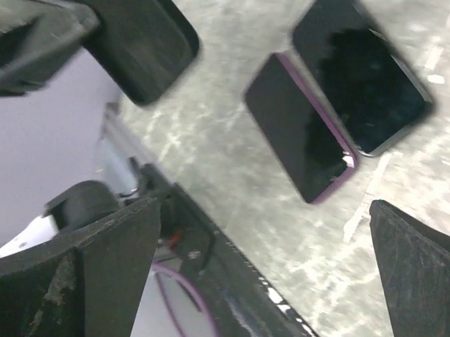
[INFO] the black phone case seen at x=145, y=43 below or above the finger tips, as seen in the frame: above
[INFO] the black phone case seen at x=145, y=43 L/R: left
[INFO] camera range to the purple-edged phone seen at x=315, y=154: 329 mm
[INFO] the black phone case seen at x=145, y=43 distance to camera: 221 mm
